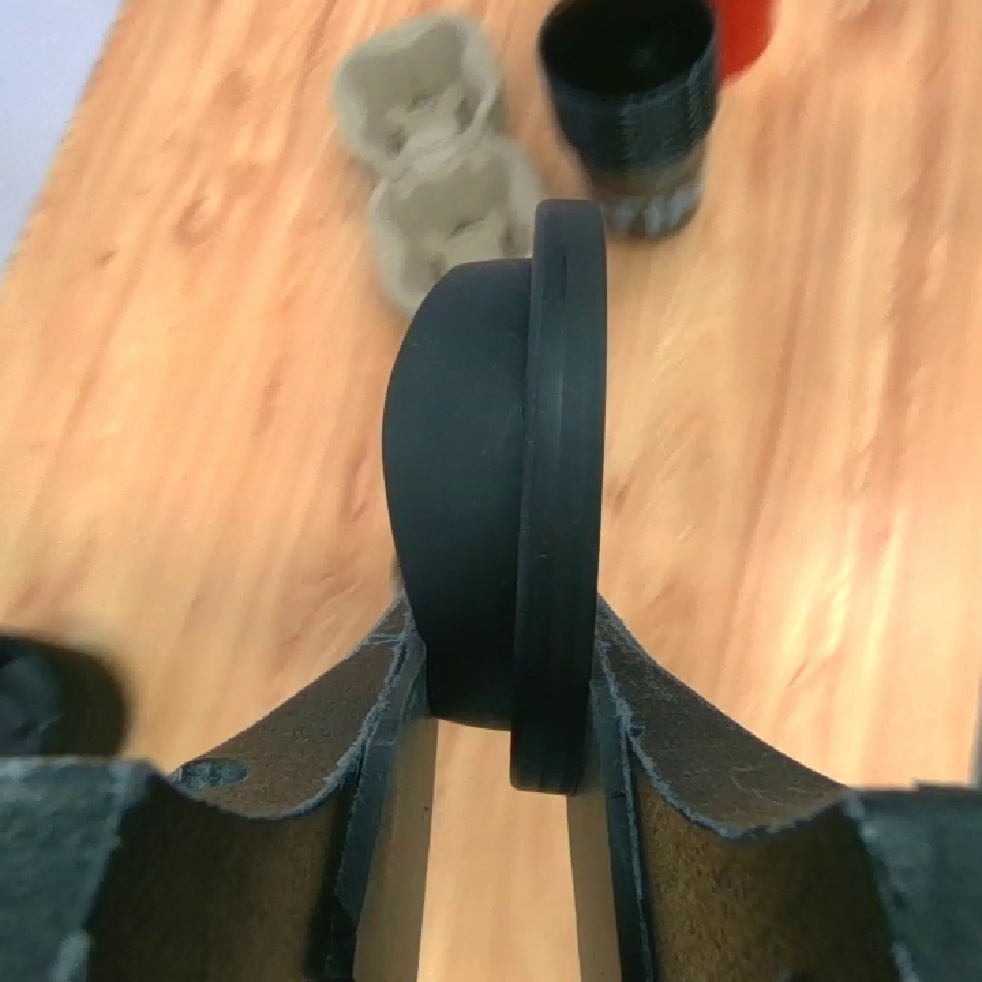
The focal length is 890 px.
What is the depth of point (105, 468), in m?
0.598
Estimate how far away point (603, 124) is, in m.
0.435
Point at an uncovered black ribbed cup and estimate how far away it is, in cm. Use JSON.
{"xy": [628, 49], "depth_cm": 47.1}
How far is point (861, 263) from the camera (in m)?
0.517
